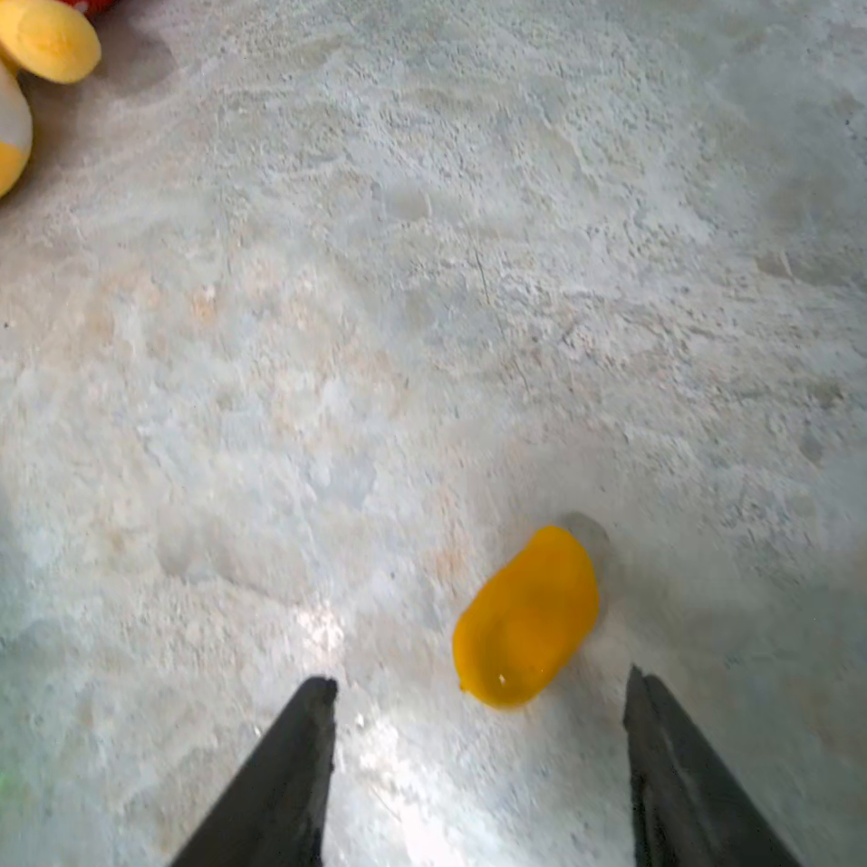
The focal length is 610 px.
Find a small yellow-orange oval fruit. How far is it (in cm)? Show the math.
Pixel: (520, 630)
Opposite edges: (466, 691), (587, 553)
Apparent size = sqrt((587 - 466)^2 + (691 - 553)^2) = 184 px
Real size ≈ 3.9 cm
Depth = focal length * real size / apparent size = 610 * 3.9 / 184 = 12.9 cm
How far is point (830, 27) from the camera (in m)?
0.181
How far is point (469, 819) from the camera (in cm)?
14.4
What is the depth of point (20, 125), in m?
0.229
